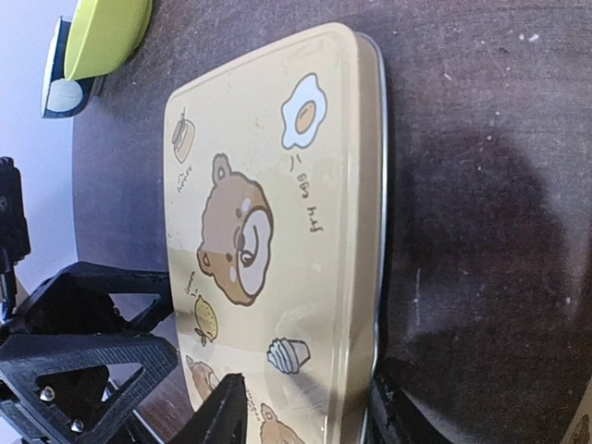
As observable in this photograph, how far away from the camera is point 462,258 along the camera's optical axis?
8.0 centimetres

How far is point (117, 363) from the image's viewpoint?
0.336 feet

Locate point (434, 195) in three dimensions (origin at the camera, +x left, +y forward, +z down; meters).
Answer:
(-0.038, 0.084, -0.007)

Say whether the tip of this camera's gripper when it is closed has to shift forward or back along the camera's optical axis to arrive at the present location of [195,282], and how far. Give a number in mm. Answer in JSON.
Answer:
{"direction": "forward", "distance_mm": 47}

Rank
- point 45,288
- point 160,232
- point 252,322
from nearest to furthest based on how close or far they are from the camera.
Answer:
1. point 252,322
2. point 45,288
3. point 160,232

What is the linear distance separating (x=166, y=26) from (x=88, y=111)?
0.215 m

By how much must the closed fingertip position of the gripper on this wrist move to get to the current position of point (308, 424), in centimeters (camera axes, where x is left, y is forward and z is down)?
(-0.1, 0.4, 1.9)

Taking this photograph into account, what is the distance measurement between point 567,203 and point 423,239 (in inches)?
1.71

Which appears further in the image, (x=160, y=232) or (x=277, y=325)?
(x=160, y=232)

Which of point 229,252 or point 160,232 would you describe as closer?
point 229,252

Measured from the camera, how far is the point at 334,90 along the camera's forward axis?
82 millimetres

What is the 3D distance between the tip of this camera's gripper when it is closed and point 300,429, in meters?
0.026

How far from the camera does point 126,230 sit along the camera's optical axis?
0.765 ft

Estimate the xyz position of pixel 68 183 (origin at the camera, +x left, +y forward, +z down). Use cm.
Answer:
(36.3, 39.8, -5.6)

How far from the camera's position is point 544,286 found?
6.5cm

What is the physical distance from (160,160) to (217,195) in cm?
8.7

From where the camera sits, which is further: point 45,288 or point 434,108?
point 45,288

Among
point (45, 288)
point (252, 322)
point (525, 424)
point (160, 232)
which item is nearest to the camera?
point (525, 424)

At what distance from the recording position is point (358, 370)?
0.088 meters

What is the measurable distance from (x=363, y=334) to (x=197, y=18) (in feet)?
0.594

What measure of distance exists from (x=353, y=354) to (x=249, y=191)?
0.209 ft

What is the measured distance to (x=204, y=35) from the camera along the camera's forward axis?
14.6 cm

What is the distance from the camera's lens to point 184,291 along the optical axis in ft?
0.485

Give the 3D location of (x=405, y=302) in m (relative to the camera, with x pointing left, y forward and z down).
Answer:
(-0.033, 0.092, 0.026)

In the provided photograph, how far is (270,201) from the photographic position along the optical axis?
0.101 meters

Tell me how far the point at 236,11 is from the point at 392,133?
10.4cm

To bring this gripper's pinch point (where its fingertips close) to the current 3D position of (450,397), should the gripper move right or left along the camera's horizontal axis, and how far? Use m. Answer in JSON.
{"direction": "right", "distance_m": 0.047}
